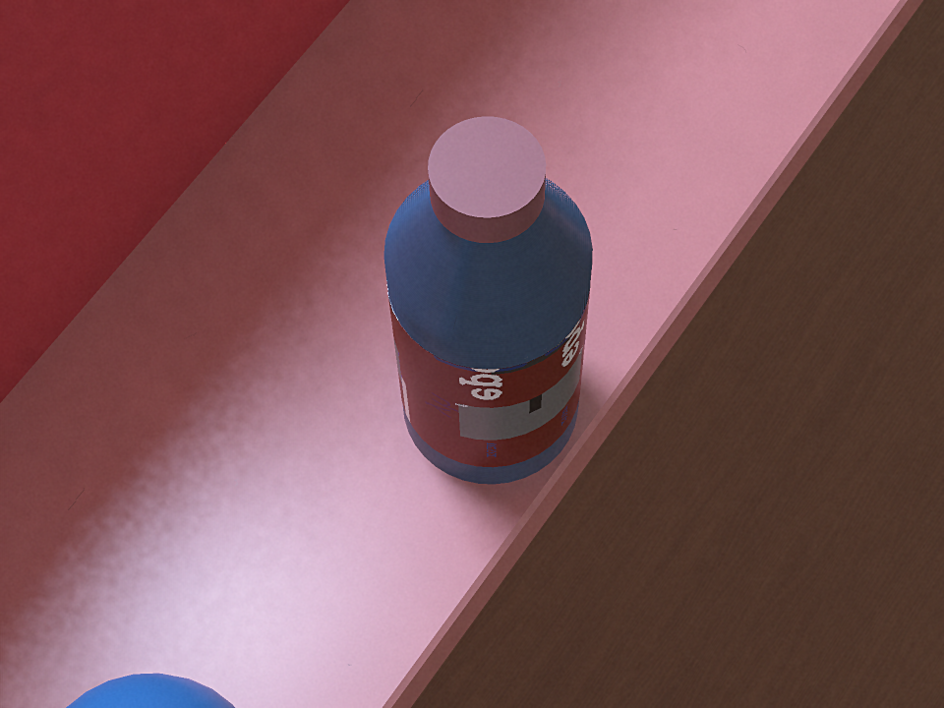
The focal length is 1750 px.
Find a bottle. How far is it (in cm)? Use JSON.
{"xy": [489, 305], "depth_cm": 46.5}
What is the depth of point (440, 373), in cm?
49.6
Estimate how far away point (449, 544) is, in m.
0.557
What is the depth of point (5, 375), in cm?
57.3
